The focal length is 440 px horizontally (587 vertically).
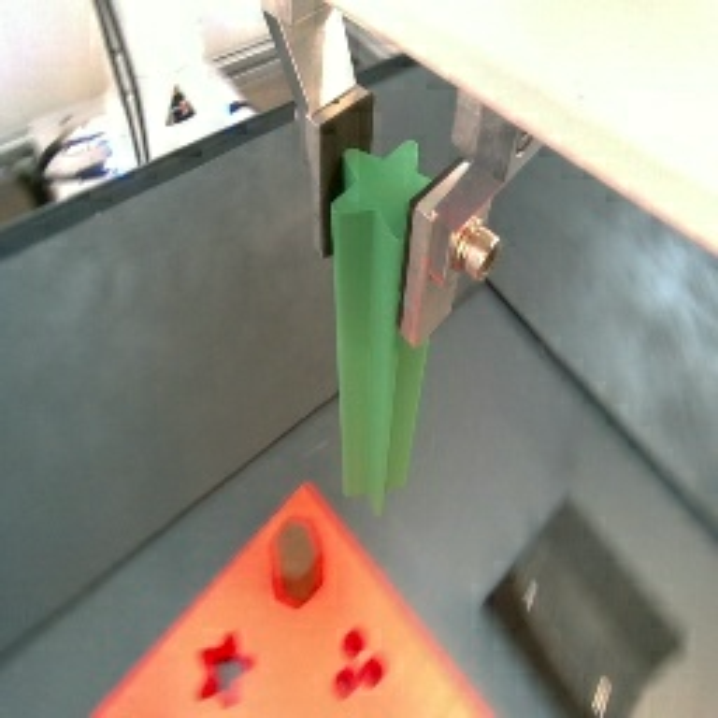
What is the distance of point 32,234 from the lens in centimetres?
33.9

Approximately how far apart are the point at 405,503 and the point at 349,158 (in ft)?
1.092

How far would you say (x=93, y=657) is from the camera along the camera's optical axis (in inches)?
13.93

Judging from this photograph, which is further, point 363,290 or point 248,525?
point 248,525

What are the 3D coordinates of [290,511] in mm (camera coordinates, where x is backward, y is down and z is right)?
(-366, 94, -50)

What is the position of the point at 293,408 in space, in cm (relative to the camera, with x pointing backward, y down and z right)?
(-44.9, 3.5, -5.9)

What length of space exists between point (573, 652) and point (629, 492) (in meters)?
0.150

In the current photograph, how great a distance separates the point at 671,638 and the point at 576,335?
240mm

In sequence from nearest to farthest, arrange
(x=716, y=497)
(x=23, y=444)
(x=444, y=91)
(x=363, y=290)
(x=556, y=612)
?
(x=363, y=290) < (x=23, y=444) < (x=556, y=612) < (x=716, y=497) < (x=444, y=91)

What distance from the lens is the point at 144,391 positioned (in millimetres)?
379

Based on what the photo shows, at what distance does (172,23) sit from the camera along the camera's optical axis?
0.464 meters

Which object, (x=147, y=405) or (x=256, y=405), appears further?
(x=256, y=405)

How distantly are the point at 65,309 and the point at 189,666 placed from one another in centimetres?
22.6

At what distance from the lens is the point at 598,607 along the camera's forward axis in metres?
0.384

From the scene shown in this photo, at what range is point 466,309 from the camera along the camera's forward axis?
54.5cm

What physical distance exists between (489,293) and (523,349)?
0.237 ft

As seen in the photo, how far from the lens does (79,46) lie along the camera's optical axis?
28.11 inches

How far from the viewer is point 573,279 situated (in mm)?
502

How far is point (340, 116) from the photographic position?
0.128m

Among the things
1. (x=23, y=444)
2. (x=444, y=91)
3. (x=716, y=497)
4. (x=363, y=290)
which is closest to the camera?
(x=363, y=290)

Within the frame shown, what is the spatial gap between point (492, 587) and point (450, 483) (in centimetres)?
8.1

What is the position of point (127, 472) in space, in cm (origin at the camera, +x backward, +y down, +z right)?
(-37.9, 7.2, -19.3)

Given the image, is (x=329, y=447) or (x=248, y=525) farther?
(x=329, y=447)
